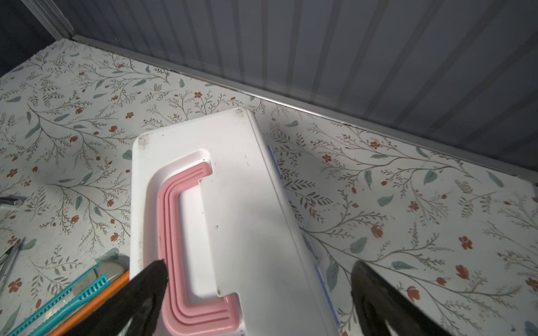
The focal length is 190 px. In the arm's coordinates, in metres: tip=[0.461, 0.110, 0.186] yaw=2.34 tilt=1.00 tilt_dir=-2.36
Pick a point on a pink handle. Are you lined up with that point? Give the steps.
Pink handle: pixel (211, 317)
Going straight down, the gripper lands at: (258, 275)
Gap right in the image: about -0.033 m
Gap up in the image: about -0.024 m
Image right, in the arm's axes = (cos(yaw), sin(yaw)) = (cos(2.34), sin(2.34)) = (-0.696, 0.718)
Image up, in the arm's axes = (-sin(yaw), cos(yaw)) = (-0.718, -0.696)
Move = gap right * image right + gap up * image up = -0.033 * (-0.696, 0.718) + (-0.024) * (-0.718, -0.696) = (0.040, -0.007) m
New position = tip + move = (0.461, 0.110) + (0.040, -0.007) = (0.501, 0.103) m
Distance to move = sqrt(0.040^2 + (-0.007)^2) = 0.041 m
Lined up (within 0.02 m)? 0.041 >= 0.02, so no
